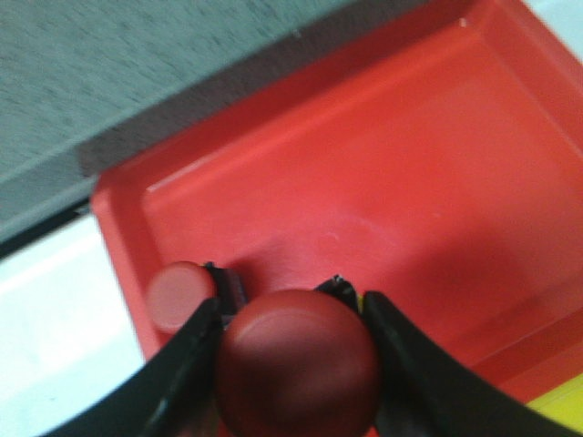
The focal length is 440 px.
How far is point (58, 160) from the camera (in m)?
0.275
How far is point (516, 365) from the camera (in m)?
0.247
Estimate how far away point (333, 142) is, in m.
0.333
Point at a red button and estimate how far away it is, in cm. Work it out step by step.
Position in the image: (298, 369)
Edges: (218, 363), (377, 363)
Size in pixels = 377 - 218 = 159 px
True size ≈ 3.2 cm
Depth = focal length * true size / size in pixels = 440 * 3.2 / 159 = 8.9 cm
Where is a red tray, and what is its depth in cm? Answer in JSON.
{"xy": [392, 155], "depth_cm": 31.9}
